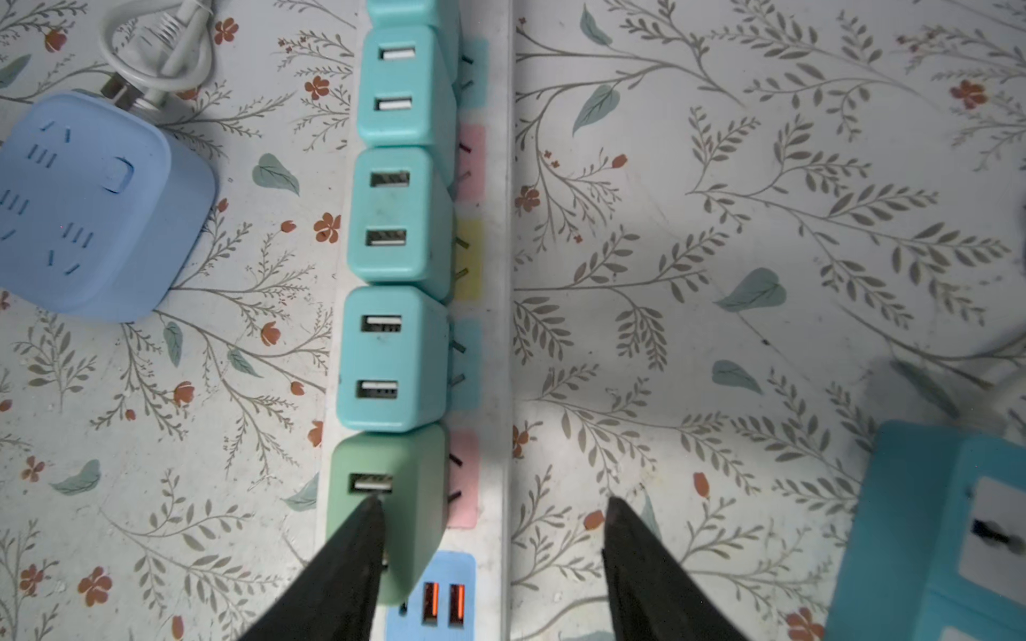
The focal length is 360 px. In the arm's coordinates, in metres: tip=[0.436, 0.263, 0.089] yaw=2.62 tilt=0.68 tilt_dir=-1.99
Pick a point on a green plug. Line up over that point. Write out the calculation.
Green plug: at (399, 461)
Going straight down, the gripper lands at: (500, 476)
Error right in the image ≈ -0.024 m
Error up in the image ≈ 0.012 m
Image right, in the arm's axes = (cos(yaw), sin(yaw)) = (cos(2.62), sin(2.62)) = (-0.867, 0.498)
Image up, in the arm's axes = (-sin(yaw), cos(yaw)) = (-0.498, -0.867)
Move = error right × image right + error up × image up = -0.024 × (-0.867, 0.498) + 0.012 × (-0.498, -0.867) = (0.015, -0.022) m
Goal = tip + move = (0.436, 0.263) + (0.015, -0.022) = (0.451, 0.241) m
Distance to move = √(0.015² + (-0.022)²) = 0.027 m
Lined up already (within 0.02 m)? 0.027 ≥ 0.02, so no
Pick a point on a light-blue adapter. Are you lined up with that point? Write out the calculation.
Light-blue adapter: at (910, 526)
Going straight down, the gripper lands at: (500, 476)
Error right in the image ≈ 0.154 m
Error up in the image ≈ -0.017 m
Image right, in the arm's axes = (cos(yaw), sin(yaw)) = (cos(2.62), sin(2.62)) = (-0.867, 0.498)
Image up, in the arm's axes = (-sin(yaw), cos(yaw)) = (-0.498, -0.867)
Move = error right × image right + error up × image up = 0.154 × (-0.867, 0.498) + (-0.017) × (-0.498, -0.867) = (-0.125, 0.091) m
Goal = tip + move = (0.436, 0.263) + (-0.125, 0.091) = (0.311, 0.354) m
Distance to move = √((-0.125)² + 0.091²) = 0.155 m
Lined up (within 0.02 m)? 0.155 ≥ 0.02, so no
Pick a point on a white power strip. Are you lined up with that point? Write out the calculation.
White power strip: at (497, 289)
Going straight down, the gripper lands at: (500, 476)
Error right in the image ≈ 0.000 m
Error up in the image ≈ 0.070 m
Image right, in the arm's axes = (cos(yaw), sin(yaw)) = (cos(2.62), sin(2.62)) = (-0.867, 0.498)
Image up, in the arm's axes = (-sin(yaw), cos(yaw)) = (-0.498, -0.867)
Move = error right × image right + error up × image up = 0.000 × (-0.867, 0.498) + 0.070 × (-0.498, -0.867) = (-0.035, -0.061) m
Goal = tip + move = (0.436, 0.263) + (-0.035, -0.061) = (0.401, 0.202) m
Distance to move = √((-0.035)² + (-0.061)²) = 0.070 m
Lined up (within 0.02 m)? 0.070 ≥ 0.02, so no
